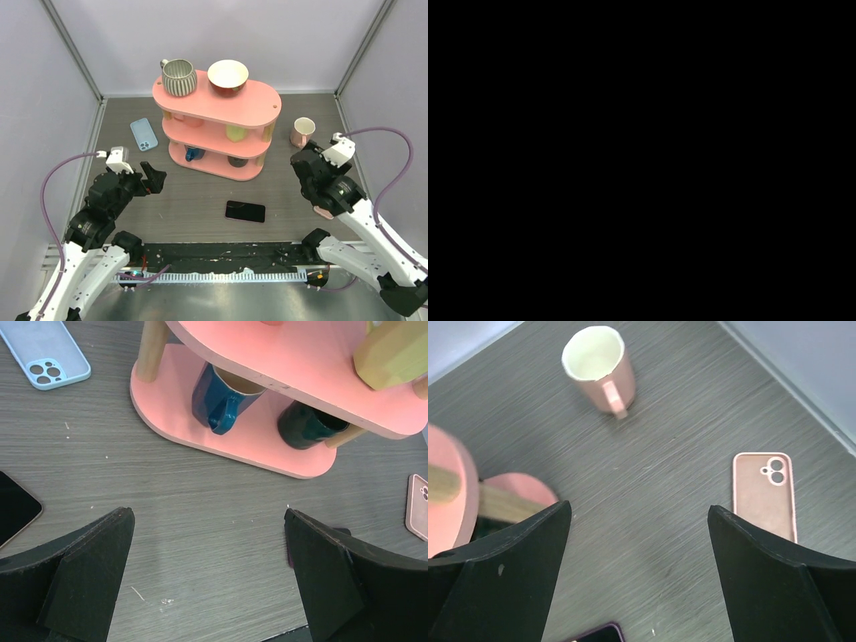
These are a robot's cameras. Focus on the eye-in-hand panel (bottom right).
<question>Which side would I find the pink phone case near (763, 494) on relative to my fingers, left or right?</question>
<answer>Right</answer>
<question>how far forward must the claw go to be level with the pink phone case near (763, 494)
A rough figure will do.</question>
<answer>133 millimetres</answer>
